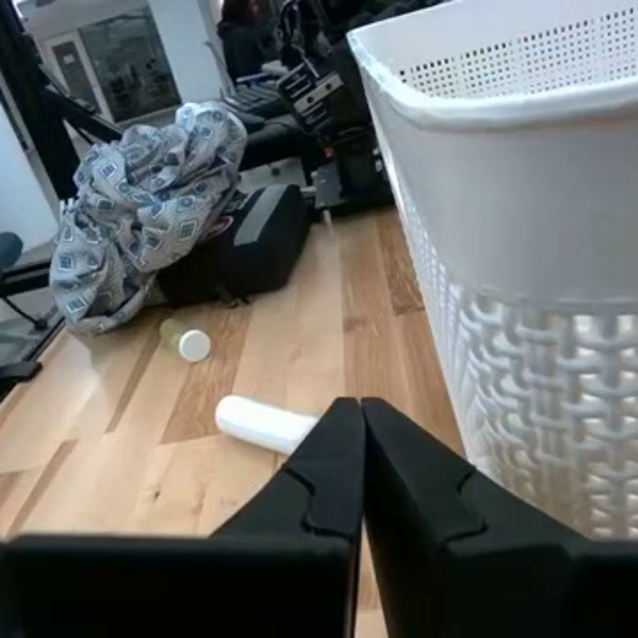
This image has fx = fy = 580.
[request] how long is the cloth at column 156, row 178 actually, not in the image
[reply] about 0.250 m
[request] How far from the camera would you say the cloth at column 156, row 178 is?
[reply] about 0.552 m
